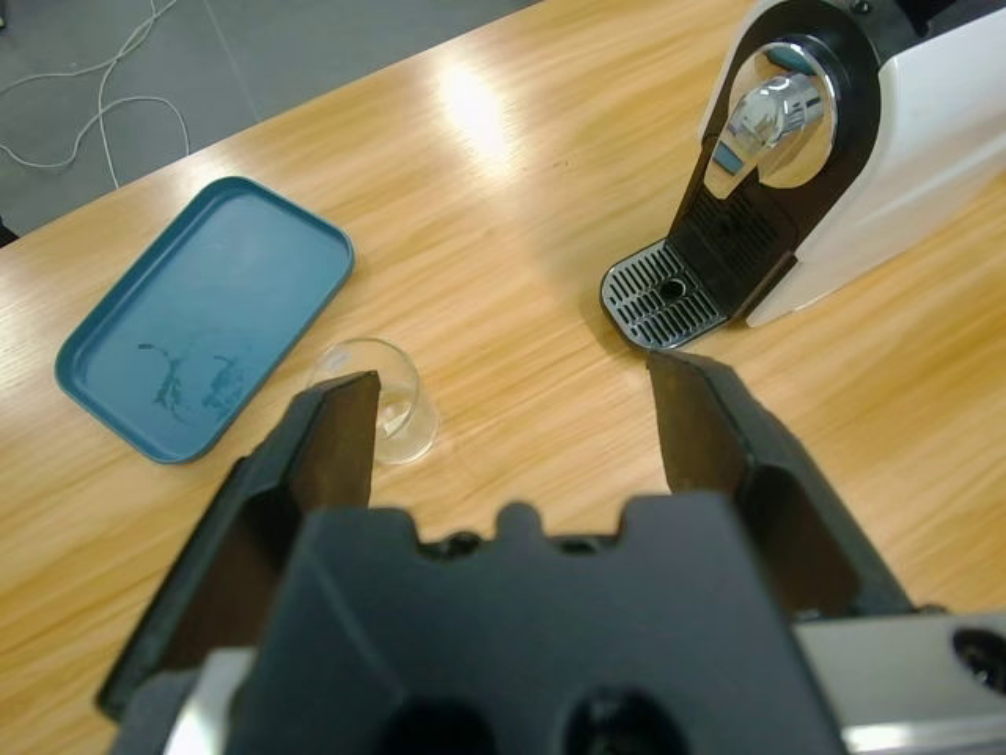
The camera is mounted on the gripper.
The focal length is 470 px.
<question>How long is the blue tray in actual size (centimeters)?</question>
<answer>24.2 cm</answer>
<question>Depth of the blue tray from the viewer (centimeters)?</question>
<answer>39.7 cm</answer>
